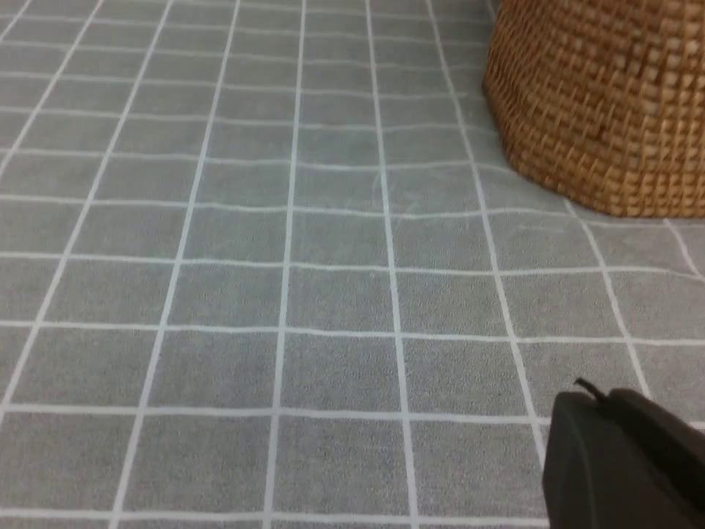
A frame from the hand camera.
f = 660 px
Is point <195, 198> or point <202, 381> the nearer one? point <202, 381>
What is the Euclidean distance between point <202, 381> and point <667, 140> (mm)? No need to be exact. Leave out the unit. 232
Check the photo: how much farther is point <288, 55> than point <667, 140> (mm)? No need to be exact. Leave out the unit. 133
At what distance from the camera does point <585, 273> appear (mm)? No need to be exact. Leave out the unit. 308
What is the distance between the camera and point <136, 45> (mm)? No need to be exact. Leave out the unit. 436
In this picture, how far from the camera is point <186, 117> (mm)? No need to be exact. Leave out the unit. 379
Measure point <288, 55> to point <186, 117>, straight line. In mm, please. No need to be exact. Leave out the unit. 98
